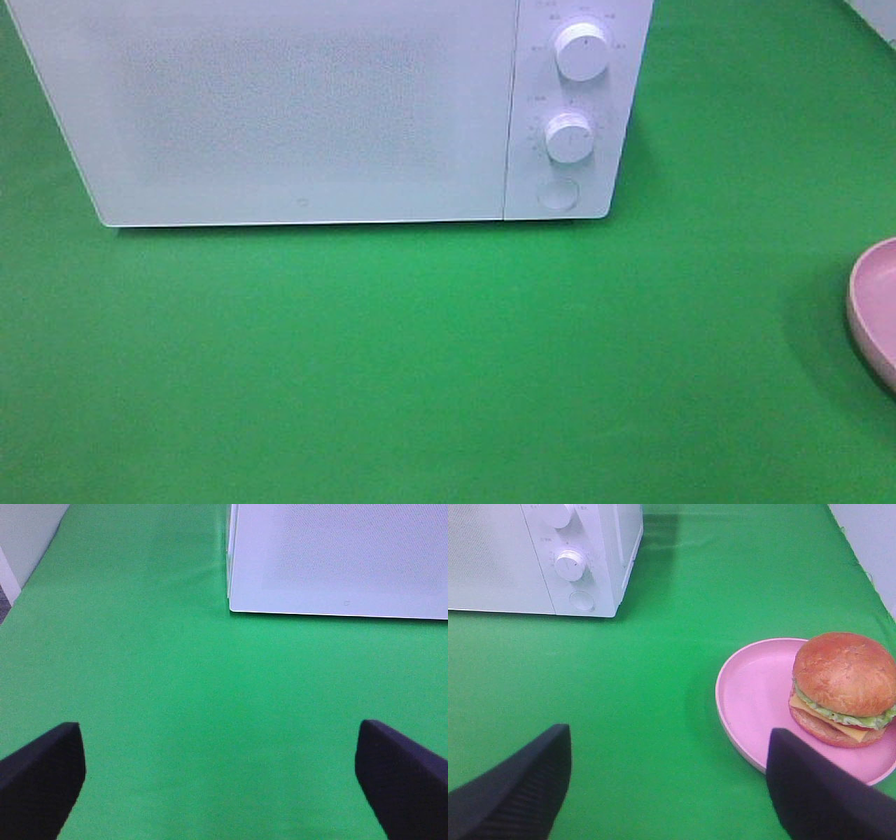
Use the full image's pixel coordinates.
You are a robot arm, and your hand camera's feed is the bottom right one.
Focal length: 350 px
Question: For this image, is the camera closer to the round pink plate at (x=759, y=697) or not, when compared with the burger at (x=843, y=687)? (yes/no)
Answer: No

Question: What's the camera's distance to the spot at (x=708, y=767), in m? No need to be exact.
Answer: About 0.38 m

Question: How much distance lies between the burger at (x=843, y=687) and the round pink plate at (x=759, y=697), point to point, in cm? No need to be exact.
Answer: About 11 cm

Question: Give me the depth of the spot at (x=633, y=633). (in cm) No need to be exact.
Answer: About 53 cm

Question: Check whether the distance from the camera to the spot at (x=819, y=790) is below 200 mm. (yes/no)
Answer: Yes

